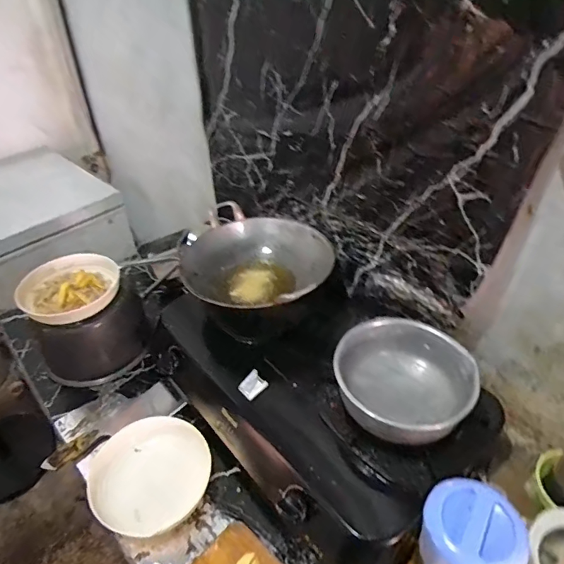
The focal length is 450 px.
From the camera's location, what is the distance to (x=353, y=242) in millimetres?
856

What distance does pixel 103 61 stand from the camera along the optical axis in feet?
4.407

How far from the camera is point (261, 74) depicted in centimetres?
85.2

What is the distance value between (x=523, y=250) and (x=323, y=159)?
1.188ft

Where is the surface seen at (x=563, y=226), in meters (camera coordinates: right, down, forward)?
(0.352, -0.070, 0.579)

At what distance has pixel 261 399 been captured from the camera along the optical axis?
28.84 inches

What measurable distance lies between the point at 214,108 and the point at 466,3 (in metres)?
0.593

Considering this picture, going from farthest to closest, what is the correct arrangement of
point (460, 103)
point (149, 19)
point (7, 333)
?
point (149, 19) → point (7, 333) → point (460, 103)

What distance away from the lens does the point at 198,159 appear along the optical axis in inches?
56.73

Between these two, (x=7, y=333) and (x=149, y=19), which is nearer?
(x=7, y=333)

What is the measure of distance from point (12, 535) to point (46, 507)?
108mm

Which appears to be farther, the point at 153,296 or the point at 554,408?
the point at 153,296

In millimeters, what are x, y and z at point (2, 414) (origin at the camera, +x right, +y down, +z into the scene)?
(-1036, 492, 1628)

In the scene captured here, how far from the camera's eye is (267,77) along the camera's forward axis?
84.6cm

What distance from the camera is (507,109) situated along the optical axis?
562 millimetres

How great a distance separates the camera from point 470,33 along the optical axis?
553 millimetres

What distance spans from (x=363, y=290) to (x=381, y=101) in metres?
0.346

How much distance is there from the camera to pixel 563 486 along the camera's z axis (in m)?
0.652

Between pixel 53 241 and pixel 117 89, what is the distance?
0.551 meters

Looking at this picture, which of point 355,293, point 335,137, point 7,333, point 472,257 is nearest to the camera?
point 472,257

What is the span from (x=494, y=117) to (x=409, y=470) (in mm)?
482

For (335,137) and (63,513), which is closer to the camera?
(335,137)

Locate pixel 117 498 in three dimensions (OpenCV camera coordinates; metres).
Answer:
(-0.257, 0.337, 0.697)
